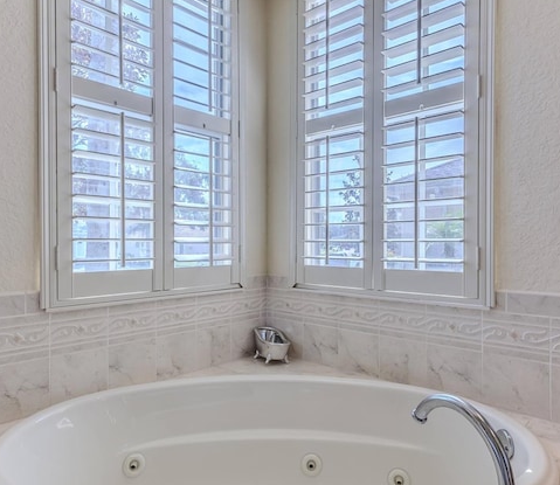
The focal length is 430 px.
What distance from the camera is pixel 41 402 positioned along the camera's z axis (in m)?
1.56

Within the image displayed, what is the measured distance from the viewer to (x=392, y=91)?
1936mm

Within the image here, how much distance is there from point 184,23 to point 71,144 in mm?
874

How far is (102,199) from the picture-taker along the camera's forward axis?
1716 millimetres

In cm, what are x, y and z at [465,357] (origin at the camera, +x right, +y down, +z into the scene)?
(75, 46, 170)

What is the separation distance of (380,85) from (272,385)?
1.44 m

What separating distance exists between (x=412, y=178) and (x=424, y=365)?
80cm

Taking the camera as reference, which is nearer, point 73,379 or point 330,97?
point 73,379

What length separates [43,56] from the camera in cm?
158

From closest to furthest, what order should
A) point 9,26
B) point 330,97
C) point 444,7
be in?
point 9,26
point 444,7
point 330,97

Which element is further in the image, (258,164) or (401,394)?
(258,164)

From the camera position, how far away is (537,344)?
153 cm

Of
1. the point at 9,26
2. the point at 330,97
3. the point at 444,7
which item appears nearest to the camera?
the point at 9,26

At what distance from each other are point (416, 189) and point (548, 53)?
2.11 ft

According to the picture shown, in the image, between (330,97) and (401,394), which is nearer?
(401,394)

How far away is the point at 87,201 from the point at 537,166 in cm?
169

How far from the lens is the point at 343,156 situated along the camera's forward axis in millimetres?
2117

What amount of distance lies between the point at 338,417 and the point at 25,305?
1.30 meters

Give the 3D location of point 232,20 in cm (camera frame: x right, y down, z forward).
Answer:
(-26, -118, 232)

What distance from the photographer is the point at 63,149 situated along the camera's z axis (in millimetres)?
1627

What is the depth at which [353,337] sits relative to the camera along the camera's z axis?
2.06 m

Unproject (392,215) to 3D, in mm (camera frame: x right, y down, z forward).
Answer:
(502, -118, 1917)

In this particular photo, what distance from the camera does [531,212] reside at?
1.55 meters
